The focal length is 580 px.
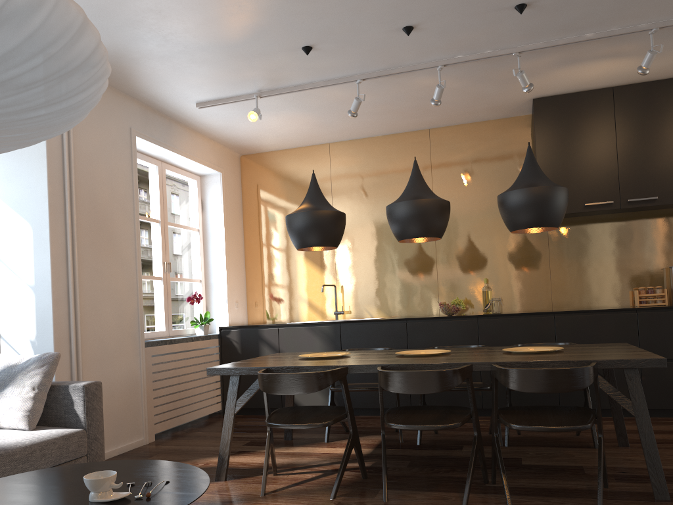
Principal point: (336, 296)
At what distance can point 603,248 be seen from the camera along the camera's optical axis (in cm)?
542

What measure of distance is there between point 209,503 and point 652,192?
4259mm

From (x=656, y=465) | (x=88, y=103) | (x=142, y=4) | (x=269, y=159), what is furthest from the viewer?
(x=269, y=159)

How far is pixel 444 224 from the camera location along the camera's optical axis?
11.9 ft

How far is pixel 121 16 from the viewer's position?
3440 mm

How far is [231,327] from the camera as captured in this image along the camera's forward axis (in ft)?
19.0

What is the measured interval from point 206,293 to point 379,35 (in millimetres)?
3289

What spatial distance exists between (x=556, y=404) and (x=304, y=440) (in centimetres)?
214

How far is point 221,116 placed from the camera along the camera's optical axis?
17.2 ft

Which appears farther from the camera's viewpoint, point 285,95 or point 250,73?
point 285,95

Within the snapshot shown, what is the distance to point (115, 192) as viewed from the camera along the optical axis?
4.46 m

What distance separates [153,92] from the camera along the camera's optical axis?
461 cm

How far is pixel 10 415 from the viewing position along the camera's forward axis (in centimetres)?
311

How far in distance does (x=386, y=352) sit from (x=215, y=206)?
116 inches

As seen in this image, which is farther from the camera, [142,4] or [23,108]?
[142,4]

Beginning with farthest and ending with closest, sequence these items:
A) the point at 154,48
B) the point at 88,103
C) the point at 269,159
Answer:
1. the point at 269,159
2. the point at 154,48
3. the point at 88,103

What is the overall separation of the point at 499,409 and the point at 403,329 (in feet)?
7.09

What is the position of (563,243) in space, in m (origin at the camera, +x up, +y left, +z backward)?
(0.50, -2.16, -5.52)

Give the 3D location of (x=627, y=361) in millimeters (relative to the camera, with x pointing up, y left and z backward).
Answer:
(-322, -1424, -2846)

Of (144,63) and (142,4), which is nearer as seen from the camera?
(142,4)

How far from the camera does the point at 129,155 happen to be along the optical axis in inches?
183

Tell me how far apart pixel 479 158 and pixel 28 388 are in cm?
445

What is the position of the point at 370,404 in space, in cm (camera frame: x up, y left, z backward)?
(-100, -31, -535)
